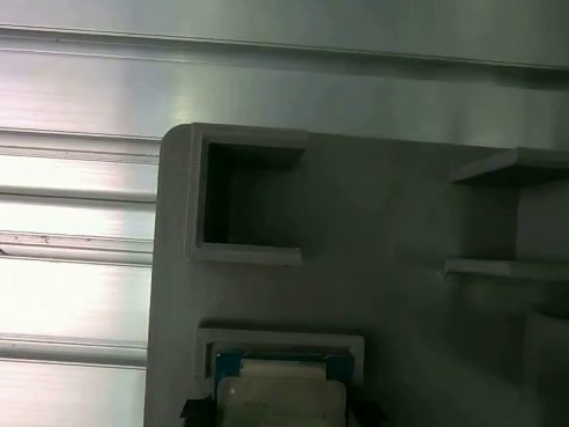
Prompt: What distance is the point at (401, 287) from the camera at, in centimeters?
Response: 17.3

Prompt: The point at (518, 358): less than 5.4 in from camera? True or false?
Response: False.

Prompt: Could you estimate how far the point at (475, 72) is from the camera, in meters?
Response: 0.188

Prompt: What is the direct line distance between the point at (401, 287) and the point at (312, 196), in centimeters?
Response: 4.8

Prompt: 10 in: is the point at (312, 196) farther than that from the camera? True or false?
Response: False.

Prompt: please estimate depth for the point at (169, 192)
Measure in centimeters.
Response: 16.8

